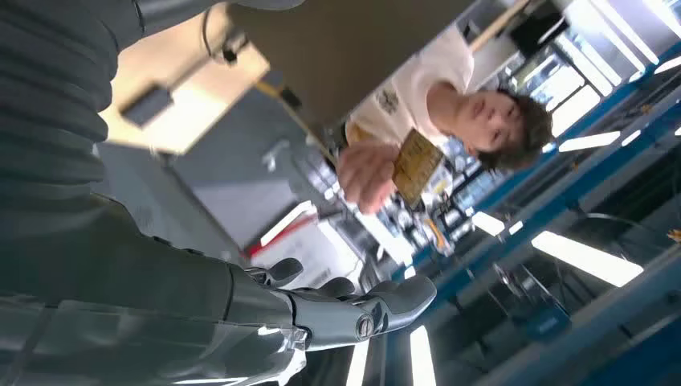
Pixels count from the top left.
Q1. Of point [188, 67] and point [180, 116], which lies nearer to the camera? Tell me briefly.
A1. Point [188, 67] is closer.

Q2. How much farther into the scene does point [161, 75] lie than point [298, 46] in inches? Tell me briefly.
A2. It's 4.1 inches deeper.

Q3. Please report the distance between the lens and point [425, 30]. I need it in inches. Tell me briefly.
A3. Looks like 14.2 inches.

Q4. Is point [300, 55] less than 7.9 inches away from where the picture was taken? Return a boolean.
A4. false

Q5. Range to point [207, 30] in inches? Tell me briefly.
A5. 19.4 inches from the camera.

